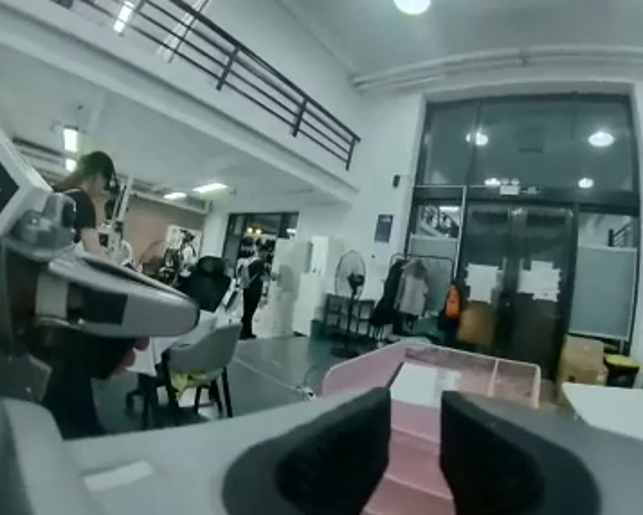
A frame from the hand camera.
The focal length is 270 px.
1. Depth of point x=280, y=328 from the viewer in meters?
4.95 m
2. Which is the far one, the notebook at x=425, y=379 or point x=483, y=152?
point x=483, y=152
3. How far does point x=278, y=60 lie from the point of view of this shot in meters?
3.61 m
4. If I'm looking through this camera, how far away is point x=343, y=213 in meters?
4.92 m
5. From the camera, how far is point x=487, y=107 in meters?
3.52 m
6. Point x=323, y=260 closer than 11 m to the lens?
yes
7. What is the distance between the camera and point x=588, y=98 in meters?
2.34 m
